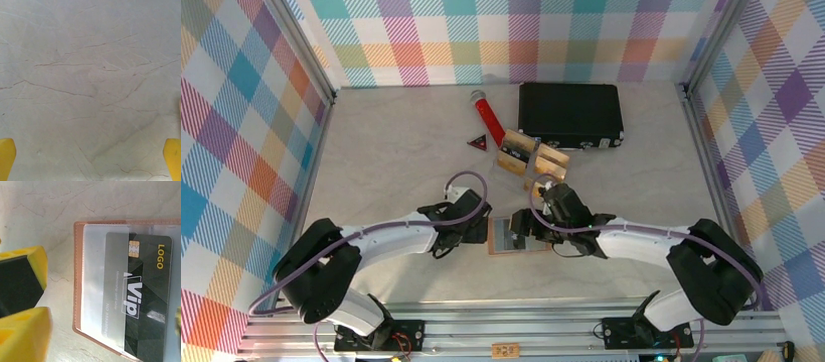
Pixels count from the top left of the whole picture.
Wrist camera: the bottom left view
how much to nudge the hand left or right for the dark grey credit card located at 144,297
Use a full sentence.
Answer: With respect to the gripper tips, the lateral displacement of the dark grey credit card located at 144,297 is 2.4 cm to the right.
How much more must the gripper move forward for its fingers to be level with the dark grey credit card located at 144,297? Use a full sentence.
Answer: The remaining forward travel before the fingers are even with the dark grey credit card located at 144,297 is 4.2 cm.
